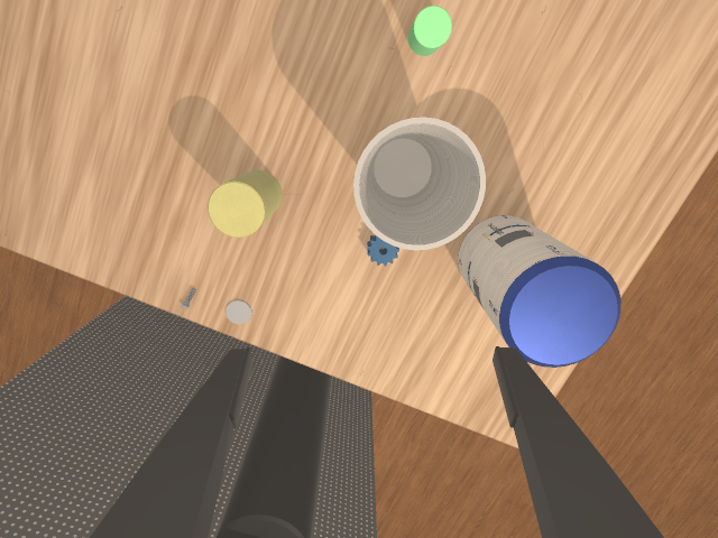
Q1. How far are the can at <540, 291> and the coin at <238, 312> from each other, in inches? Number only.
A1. 9.4

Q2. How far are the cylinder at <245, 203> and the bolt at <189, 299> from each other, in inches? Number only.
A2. 5.1

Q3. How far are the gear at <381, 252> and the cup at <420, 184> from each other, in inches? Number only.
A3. 2.3

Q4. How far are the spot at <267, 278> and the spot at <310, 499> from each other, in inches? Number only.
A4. 10.0

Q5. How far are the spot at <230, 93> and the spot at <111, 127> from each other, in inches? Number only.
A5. 3.6

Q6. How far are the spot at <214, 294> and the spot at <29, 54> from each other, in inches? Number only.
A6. 8.3

